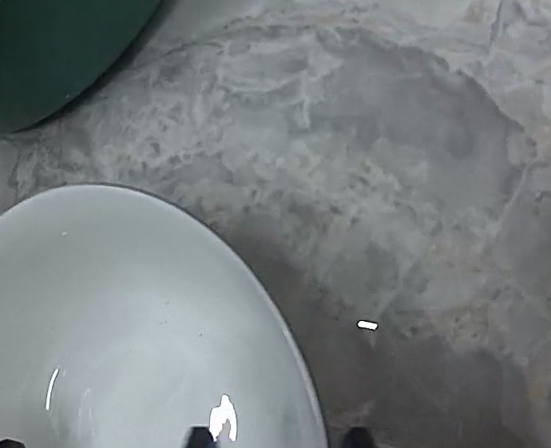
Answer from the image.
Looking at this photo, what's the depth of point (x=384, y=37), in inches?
6.5

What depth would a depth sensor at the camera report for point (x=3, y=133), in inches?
8.0

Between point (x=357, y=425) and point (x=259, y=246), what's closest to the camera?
point (x=357, y=425)

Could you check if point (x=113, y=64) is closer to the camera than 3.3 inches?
No.

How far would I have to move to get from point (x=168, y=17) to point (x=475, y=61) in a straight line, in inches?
5.0

